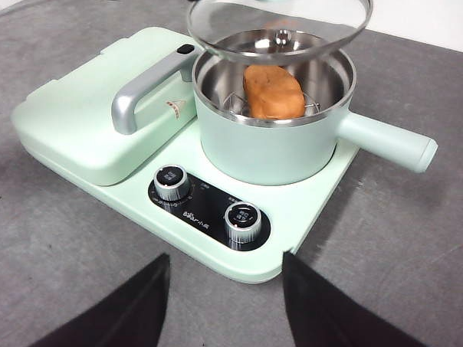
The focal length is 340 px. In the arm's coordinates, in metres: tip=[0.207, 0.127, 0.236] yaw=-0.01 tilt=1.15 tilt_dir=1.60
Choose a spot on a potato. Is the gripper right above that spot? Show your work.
Potato: at (273, 90)
Spot straight below the gripper: below the image
Offset right in the image ≈ 0.039 m
Offset up in the image ≈ 0.223 m
Image right, in the arm's axes = (cos(yaw), sin(yaw)) = (cos(-0.01), sin(-0.01)) = (1.000, -0.010)
Image up, in the arm's axes = (-sin(yaw), cos(yaw)) = (0.010, 1.000)
Move = offset right × image right + offset up × image up = 0.039 × (1.000, -0.010) + 0.223 × (0.010, 1.000) = (0.041, 0.223) m
Goal = tip + move = (0.207, 0.127) + (0.041, 0.223) = (0.248, 0.350) m
Distance to move = √(0.041² + 0.223²) = 0.227 m
Lined up (within 0.02 m)? 0.227 ≥ 0.02, so no
